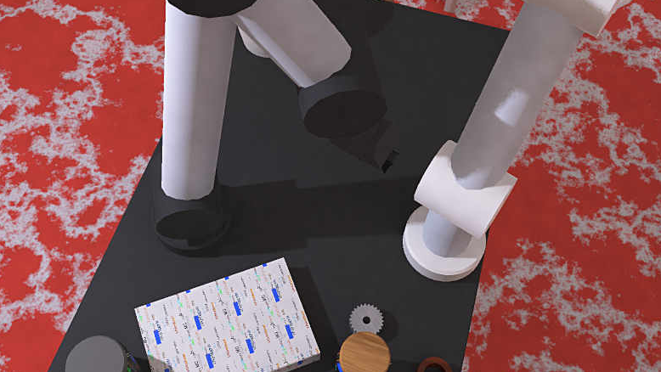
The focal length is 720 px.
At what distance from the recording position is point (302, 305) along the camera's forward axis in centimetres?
105.6

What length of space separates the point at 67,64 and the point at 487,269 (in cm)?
136.1

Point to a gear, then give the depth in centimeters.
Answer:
(368,316), 106.5 centimeters

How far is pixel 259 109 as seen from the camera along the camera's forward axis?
125.7 cm

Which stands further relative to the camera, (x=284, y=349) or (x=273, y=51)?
(x=284, y=349)

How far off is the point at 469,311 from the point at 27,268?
4.086ft

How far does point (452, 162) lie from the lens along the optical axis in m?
0.94

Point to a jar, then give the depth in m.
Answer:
(102, 366), 0.938 m

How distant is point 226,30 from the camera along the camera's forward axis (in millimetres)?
732

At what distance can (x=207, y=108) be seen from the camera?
0.83 m

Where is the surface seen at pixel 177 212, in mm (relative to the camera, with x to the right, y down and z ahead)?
(-212, 37, 1006)

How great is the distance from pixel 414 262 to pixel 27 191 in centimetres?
128.0

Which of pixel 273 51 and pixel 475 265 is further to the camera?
pixel 475 265

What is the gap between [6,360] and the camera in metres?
1.75

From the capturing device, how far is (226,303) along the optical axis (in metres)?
1.05

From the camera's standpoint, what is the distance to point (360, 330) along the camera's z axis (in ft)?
3.46

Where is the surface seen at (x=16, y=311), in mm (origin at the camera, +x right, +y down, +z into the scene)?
(-778, 311, 1804)

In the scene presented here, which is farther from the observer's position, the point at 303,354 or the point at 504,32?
the point at 504,32

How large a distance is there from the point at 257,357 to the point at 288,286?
0.11 metres
